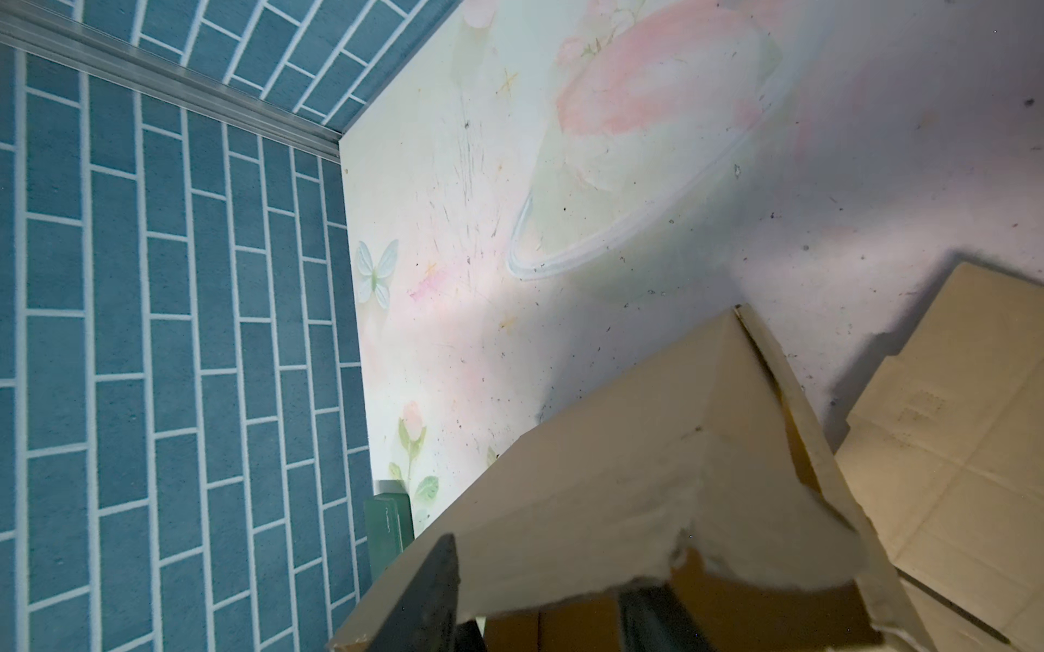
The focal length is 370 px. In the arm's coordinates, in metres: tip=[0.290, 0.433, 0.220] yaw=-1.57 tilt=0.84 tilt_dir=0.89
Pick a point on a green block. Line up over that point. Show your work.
Green block: at (389, 517)
Spot straight below the gripper: (722, 427)
Offset right in the image ≈ -0.362 m
Offset up in the image ≈ -0.144 m
Image right, in the arm's axes = (cos(yaw), sin(yaw)) = (cos(-1.57), sin(-1.57)) = (0.001, -1.000)
Image up, in the arm's axes = (-sin(yaw), cos(yaw)) = (1.000, 0.001)
Move = offset right × image right + offset up × image up = -0.362 × (0.001, -1.000) + (-0.144) × (1.000, 0.001) = (-0.144, 0.362) m
New position = tip + move = (0.290, 0.433) + (-0.144, 0.362) = (0.146, 0.795) m
Distance to move = √((-0.144)² + 0.362²) = 0.390 m
Lined up before the move (within 0.02 m)? 0.390 ≥ 0.02, so no
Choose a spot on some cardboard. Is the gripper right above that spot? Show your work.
Cardboard: at (940, 456)
Spot straight below the gripper: (722, 427)
Offset right in the image ≈ 0.099 m
Offset up in the image ≈ 0.001 m
Image right, in the arm's axes = (cos(yaw), sin(yaw)) = (cos(-1.57), sin(-1.57)) = (0.001, -1.000)
Image up, in the arm's axes = (-sin(yaw), cos(yaw)) = (1.000, 0.001)
Move = offset right × image right + offset up × image up = 0.099 × (0.001, -1.000) + 0.001 × (1.000, 0.001) = (0.001, -0.099) m
New position = tip + move = (0.290, 0.433) + (0.001, -0.099) = (0.291, 0.334) m
Distance to move = √(0.001² + (-0.099)²) = 0.099 m
Lined up (within 0.02 m)? 0.099 ≥ 0.02, so no
